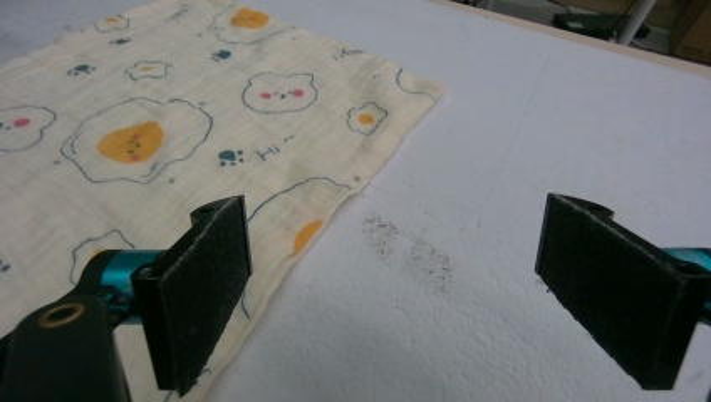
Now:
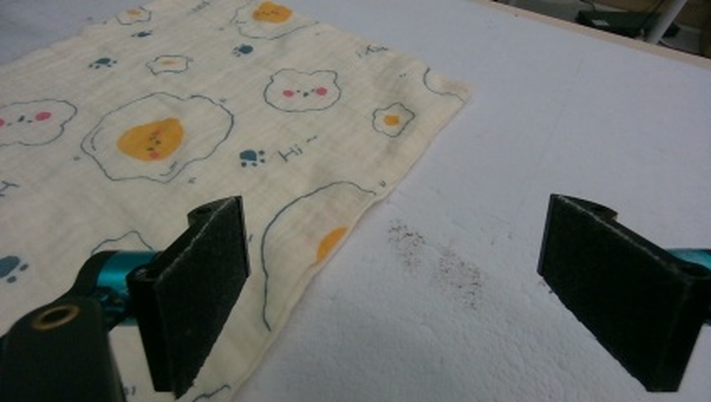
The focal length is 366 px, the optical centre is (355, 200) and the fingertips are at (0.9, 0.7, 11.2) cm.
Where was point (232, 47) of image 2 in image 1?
[210, 53]
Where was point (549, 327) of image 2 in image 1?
[514, 306]
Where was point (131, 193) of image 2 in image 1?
[112, 194]
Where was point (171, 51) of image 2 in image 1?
[150, 57]
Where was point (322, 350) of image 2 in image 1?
[300, 336]
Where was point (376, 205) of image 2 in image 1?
[351, 198]
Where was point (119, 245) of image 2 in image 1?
[102, 244]
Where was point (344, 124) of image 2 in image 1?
[320, 124]
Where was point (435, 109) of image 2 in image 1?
[407, 107]
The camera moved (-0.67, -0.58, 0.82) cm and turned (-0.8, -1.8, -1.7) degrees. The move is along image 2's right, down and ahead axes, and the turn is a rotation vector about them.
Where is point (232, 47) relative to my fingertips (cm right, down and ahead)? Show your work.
Match in image 1: (210, 53)
Lens distortion: small
Corrected for the turn = (210, 53) rotated by (0.8, 1.8, 1.7) degrees = (227, 45)
Disparity in x = 227 - 232 = -5 px, too small to triangulate
Estimated depth ≈ 28.5 cm
Right of the camera = (x - centre x) · depth / focal length = (232 - 355) · 28.5 / 366 = -9.6 cm
Down from the camera = (y - centre y) · depth / focal length = (47 - 200) · 28.5 / 366 = -11.9 cm
Offset = (right, down, depth) - fingertips = (-9.6, -11.9, 28.5) - (0.9, 0.7, 11.2) = (-10.5, -12.6, 17.3) cm
If I closed now, would that point be between the fingertips? no
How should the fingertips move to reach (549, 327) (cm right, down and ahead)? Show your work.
Match in image 1: (514, 306)
Lens distortion: small
Corrected for the turn = (514, 306) rotated by (0.8, 1.8, 1.7) degrees = (524, 307)
Disparity in x = 524 - 549 = -25 px
Pixels from centre = 524 - 355 = 169 px
Depth = (focal length · move right - pixels from centre · move ahead) / disparity = (366 · (-0.67) - 169 · 0.82) / (-25) = (-245.22 - 138.58) / (-25) = -383.8 / (-25) = 15.4 cm
Right of the camera = (x - centre x) · depth / focal length = (549 - 355) · 15.4 / 366 = 8.2 cm
Down from the camera = (y - centre y) · depth / focal length = (327 - 200) · 15.4 / 366 = 5.3 cm
Offset = (right, down, depth) - fingertips = (8.2, 5.3, 15.4) - (0.9, 0.7, 11.2) = (7.3, 4.6, 4.2) cm
If I closed now, would that point be between the fingertips? no
